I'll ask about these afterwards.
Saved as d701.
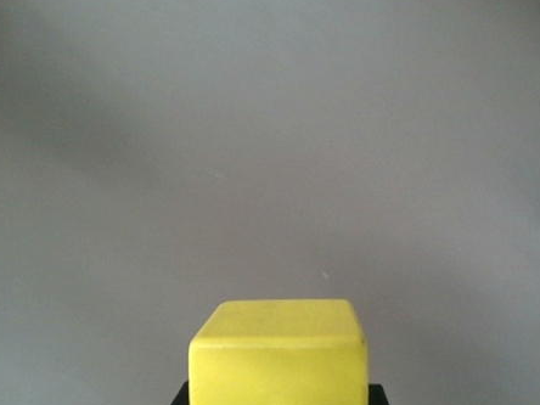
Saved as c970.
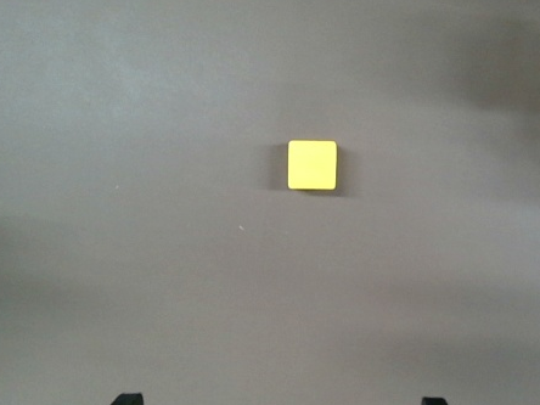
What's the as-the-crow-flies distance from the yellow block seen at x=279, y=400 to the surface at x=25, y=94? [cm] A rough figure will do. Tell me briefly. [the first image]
It comes to 49cm.
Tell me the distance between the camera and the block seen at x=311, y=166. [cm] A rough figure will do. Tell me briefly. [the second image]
Approximately 49cm.
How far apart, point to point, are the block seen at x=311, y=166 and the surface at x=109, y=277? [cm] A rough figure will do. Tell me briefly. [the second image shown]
Approximately 28cm.
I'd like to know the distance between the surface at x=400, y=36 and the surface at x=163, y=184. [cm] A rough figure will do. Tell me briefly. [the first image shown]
27cm or so.
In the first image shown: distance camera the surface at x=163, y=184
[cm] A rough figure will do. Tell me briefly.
Maybe 50cm.
